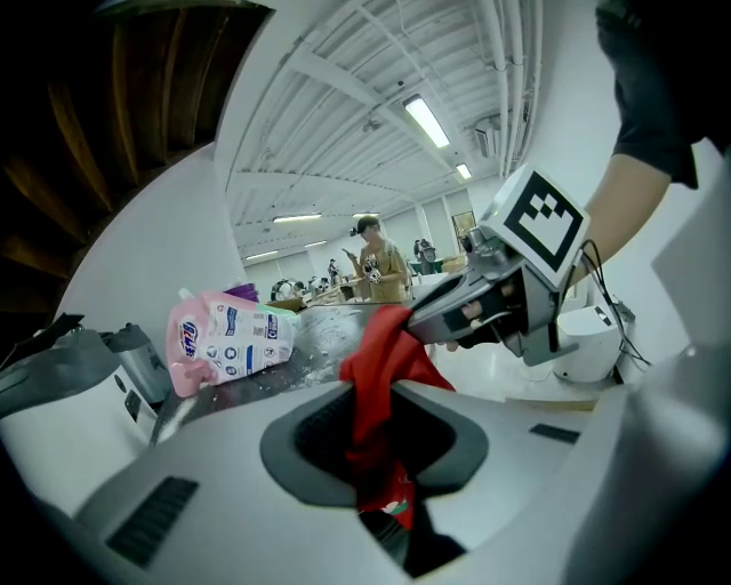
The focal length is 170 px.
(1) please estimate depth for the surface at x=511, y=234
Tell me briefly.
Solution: Looks like 4 inches.
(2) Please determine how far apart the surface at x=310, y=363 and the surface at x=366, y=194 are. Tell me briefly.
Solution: About 170 inches, straight-line.
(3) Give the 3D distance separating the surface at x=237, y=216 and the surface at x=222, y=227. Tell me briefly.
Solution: ~83 inches
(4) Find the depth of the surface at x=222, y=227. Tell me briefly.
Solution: The depth is 46 inches.
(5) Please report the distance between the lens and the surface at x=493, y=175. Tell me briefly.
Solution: 140 inches, roughly.
